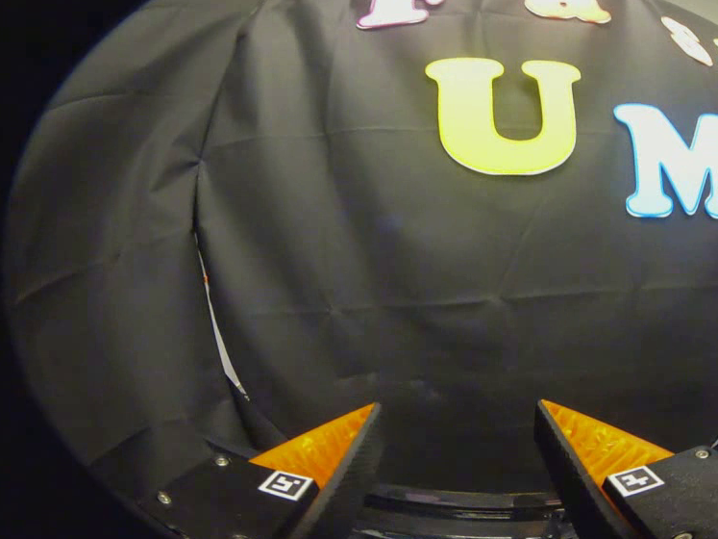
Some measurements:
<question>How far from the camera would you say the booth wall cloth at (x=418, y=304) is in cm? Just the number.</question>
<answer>59.6</answer>
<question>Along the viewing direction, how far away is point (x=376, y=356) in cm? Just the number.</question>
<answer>62.9</answer>
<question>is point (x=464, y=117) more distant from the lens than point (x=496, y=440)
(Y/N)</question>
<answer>N.</answer>
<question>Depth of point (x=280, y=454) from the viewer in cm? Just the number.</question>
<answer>9.8</answer>
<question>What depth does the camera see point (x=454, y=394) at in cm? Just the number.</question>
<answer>61.5</answer>
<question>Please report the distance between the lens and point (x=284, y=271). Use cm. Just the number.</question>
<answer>60.7</answer>
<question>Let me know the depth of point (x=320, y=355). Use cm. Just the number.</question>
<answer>63.7</answer>
